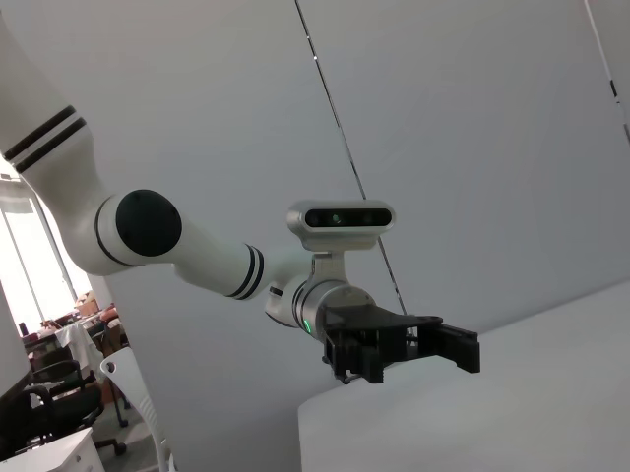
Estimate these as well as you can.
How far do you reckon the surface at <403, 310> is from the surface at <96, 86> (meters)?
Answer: about 0.559m
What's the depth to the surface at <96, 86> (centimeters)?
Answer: about 87.1cm
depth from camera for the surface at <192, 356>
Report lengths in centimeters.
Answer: about 90.5cm
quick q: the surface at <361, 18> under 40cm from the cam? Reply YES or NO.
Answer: NO
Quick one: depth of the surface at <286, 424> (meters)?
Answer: about 0.914m
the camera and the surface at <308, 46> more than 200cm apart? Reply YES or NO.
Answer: NO
